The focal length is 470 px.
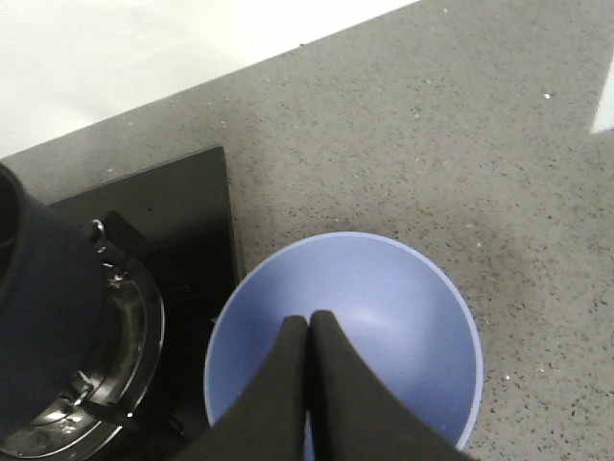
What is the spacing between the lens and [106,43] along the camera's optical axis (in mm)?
470

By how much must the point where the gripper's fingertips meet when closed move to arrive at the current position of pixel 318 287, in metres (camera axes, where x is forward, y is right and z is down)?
(0.198, 0.004, 0.013)

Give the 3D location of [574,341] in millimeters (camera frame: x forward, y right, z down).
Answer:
(289, 161, 74)

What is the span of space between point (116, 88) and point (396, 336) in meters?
0.401

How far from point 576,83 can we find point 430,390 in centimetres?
28.0

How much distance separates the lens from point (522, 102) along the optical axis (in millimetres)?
393

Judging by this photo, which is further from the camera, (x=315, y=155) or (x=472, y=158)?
(x=315, y=155)

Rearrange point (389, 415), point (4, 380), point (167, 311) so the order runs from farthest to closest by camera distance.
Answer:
point (167, 311) > point (4, 380) > point (389, 415)

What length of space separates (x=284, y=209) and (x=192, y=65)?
0.715ft

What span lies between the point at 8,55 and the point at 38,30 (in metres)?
0.043

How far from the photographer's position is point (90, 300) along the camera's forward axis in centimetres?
30.1

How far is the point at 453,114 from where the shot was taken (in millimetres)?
406

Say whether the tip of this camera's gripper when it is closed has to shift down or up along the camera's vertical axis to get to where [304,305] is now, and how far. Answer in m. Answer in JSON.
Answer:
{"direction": "down", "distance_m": 0.026}

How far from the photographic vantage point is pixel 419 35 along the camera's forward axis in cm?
46.9

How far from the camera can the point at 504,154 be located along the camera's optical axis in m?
0.372

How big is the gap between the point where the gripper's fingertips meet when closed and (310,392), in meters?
0.022

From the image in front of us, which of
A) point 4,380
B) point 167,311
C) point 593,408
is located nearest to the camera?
point 4,380

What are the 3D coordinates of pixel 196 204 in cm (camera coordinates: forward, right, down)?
(43.1, -10.5, -1.5)

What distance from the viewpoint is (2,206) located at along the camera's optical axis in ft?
0.971

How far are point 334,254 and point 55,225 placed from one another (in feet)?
0.582

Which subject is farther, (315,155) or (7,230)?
(315,155)

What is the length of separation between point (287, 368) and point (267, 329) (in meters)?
0.226

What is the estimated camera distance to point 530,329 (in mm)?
299

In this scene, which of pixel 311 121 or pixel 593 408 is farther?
pixel 311 121

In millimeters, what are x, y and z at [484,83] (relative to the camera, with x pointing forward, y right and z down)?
(415, 153, -121)

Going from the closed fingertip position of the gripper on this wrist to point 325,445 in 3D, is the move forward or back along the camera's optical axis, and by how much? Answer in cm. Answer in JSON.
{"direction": "back", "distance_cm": 4.2}

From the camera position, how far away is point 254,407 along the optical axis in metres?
0.074
